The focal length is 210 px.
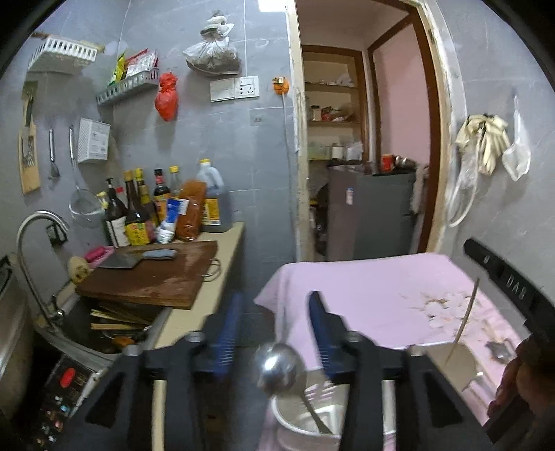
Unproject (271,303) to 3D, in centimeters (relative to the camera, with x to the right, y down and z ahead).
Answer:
(-0.6, 14.3, 48.2)

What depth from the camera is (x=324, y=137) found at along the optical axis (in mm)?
1886

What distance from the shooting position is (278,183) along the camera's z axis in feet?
2.451

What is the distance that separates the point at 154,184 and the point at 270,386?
824mm

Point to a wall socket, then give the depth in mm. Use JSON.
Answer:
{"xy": [234, 88], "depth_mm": 585}

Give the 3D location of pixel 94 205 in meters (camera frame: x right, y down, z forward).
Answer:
(-0.626, -0.127, 0.542)

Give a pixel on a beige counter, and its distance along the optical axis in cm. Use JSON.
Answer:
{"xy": [208, 277], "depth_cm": 46.6}

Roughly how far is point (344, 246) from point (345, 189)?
391mm

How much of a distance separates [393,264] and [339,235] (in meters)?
1.016

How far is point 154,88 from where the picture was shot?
55.9 centimetres

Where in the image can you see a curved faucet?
[19,244]

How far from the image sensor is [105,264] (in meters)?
0.481

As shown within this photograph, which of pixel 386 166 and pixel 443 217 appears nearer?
pixel 443 217

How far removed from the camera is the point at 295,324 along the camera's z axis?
1.118 feet

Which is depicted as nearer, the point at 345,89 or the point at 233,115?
the point at 233,115

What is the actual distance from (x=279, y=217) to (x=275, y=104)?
42.1 cm

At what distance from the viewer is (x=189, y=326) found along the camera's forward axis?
0.332 meters

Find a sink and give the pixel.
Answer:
(86, 333)

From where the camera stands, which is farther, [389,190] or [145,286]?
[389,190]

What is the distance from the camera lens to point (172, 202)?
0.673 m

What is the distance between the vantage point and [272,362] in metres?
0.122
